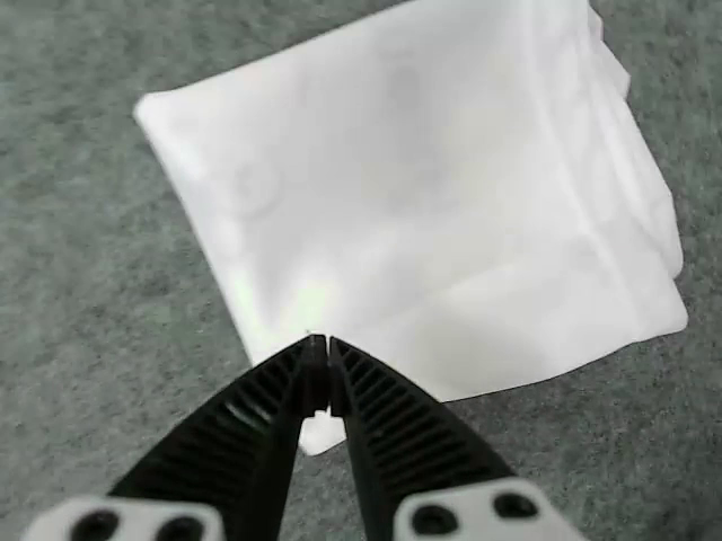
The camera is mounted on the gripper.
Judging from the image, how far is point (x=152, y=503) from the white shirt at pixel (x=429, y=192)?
15.4 cm.
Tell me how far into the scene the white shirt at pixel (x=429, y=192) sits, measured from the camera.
20.3 cm.
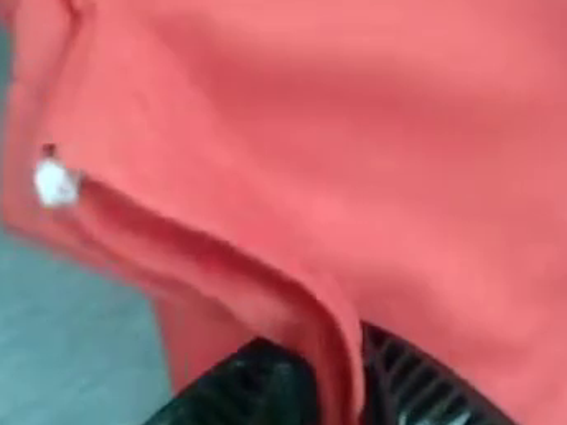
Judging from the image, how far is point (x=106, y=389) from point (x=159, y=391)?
1.1 cm.
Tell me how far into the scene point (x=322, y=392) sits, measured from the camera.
13.2 cm.
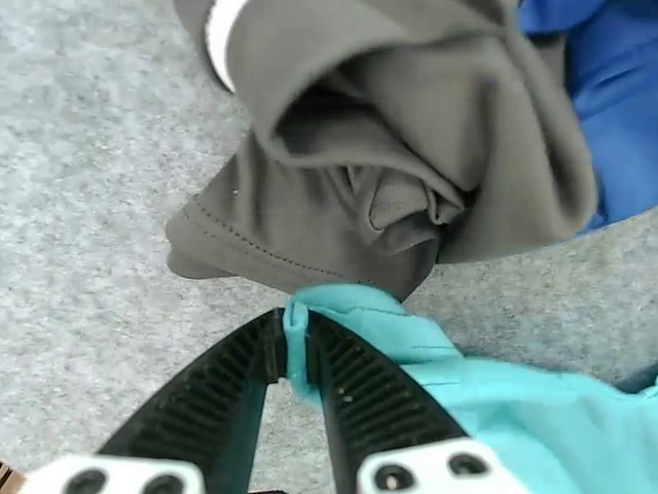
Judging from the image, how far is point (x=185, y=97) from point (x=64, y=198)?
5.7 cm.
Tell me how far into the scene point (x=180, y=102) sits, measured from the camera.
14.5 cm.
